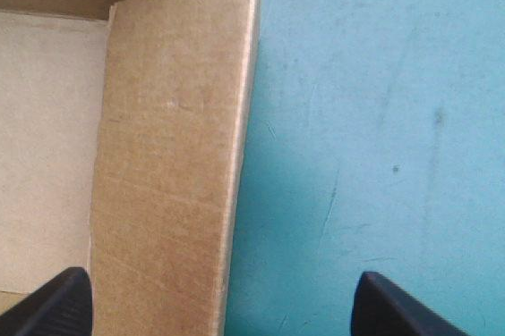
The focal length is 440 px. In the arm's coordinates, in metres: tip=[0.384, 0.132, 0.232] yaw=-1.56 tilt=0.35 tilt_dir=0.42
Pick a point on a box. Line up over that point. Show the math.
Box: at (88, 131)
Going straight down, the gripper lands at: (252, 226)
Offset right in the image ≈ -0.101 m
Offset up in the image ≈ 0.056 m
Image right, in the arm's axes = (cos(yaw), sin(yaw)) = (cos(-1.56), sin(-1.56)) = (0.011, -1.000)
Image up, in the arm's axes = (-sin(yaw), cos(yaw)) = (1.000, 0.011)
Move = offset right · image right + offset up · image up = -0.101 · (0.011, -1.000) + 0.056 · (1.000, 0.011) = (0.055, 0.102) m
Target = tip + move = (0.384, 0.132) + (0.055, 0.102) = (0.439, 0.234) m
Length of the move = √(0.055² + 0.102²) = 0.116 m
Already lined up (within 0.02 m)? 0.116 ≥ 0.02, so no
